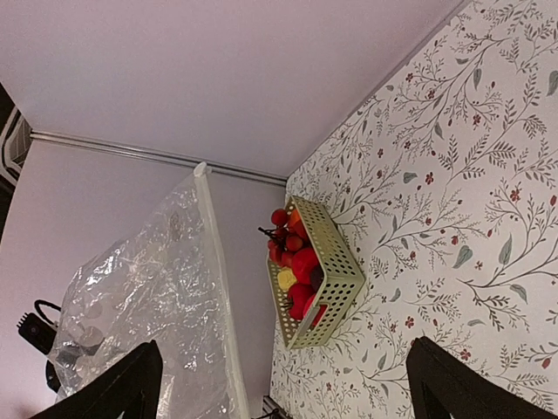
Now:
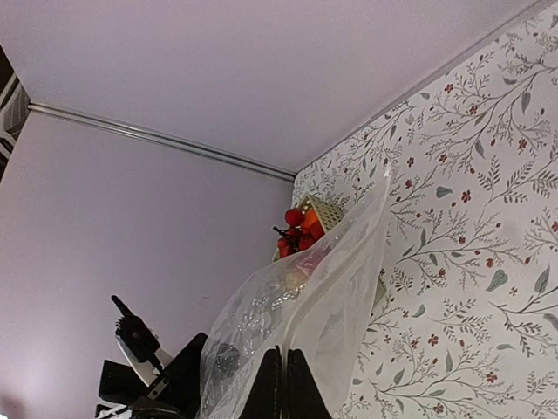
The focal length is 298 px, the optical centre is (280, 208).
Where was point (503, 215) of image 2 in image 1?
[463, 191]
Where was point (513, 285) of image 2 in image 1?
[478, 260]
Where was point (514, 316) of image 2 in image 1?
[482, 290]
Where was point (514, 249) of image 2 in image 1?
[476, 223]
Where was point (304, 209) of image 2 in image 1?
[290, 210]
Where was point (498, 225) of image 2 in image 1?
[459, 202]
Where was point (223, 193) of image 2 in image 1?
[219, 203]
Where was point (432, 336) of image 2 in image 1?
[408, 318]
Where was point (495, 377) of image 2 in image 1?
[469, 354]
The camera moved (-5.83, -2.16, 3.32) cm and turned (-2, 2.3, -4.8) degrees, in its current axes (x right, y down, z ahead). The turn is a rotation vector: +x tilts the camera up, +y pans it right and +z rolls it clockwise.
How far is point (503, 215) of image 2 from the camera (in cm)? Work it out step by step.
In image 1: (463, 191)
Lens distortion: too large to triangulate
Estimated depth ≈ 29.1 cm
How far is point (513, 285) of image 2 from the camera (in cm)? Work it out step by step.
In image 1: (478, 260)
Lens distortion: too large to triangulate
Estimated depth ≈ 25.7 cm
